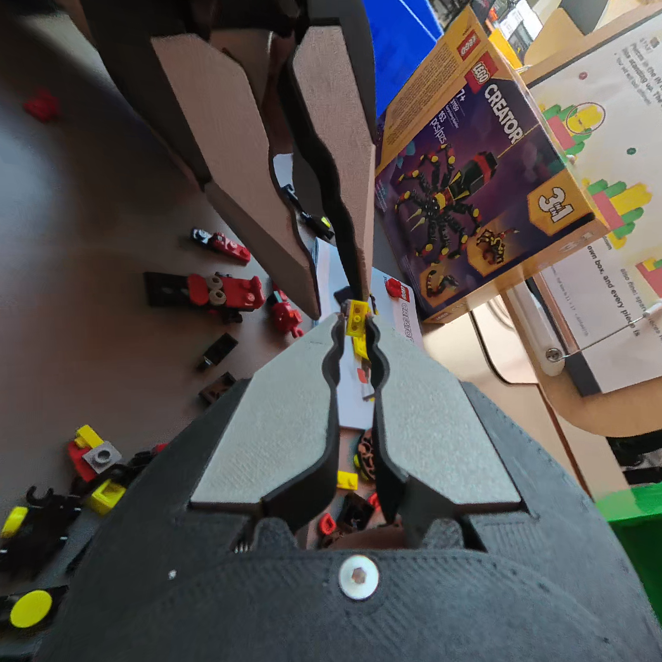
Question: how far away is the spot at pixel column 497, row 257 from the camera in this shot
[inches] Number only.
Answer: 9.3

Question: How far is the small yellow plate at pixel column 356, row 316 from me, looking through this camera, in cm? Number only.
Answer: 14.7

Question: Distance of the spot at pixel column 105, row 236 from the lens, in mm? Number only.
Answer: 161

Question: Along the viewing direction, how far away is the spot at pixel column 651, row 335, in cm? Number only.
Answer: 24.0

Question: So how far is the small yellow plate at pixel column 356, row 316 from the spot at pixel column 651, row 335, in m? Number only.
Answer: 0.257

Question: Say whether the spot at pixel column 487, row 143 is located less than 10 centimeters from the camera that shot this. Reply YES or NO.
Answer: NO.

